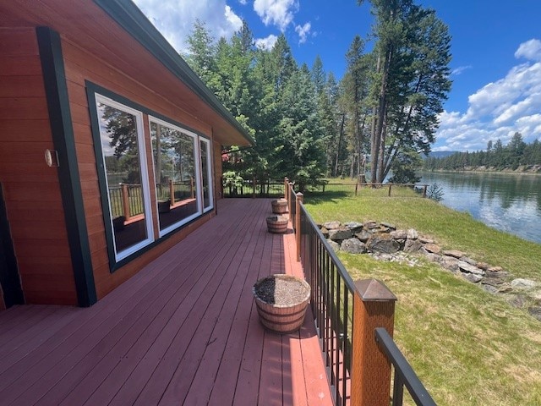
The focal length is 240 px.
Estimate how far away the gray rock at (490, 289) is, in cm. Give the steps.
Edge pixels: (481, 284), (497, 292)
True size ≈ 35.3 cm
Apparent size = √((497 − 481)² + (292 − 284)²) = 18 px
Distance = focal length × true size ÷ apparent size = 240 × 35.3 ÷ 18 = 470.7 cm
